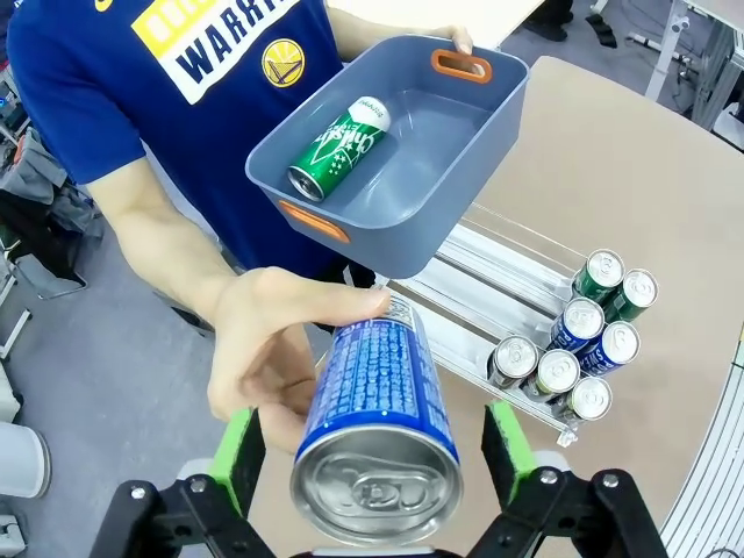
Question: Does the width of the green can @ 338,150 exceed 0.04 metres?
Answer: Yes

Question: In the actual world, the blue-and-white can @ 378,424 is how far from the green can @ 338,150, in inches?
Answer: About 13.8 inches, straight-line.

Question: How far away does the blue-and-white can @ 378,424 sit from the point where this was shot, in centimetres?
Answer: The camera is 13.5 centimetres from the blue-and-white can @ 378,424.

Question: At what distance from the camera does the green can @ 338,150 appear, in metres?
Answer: Close to 0.428 metres.

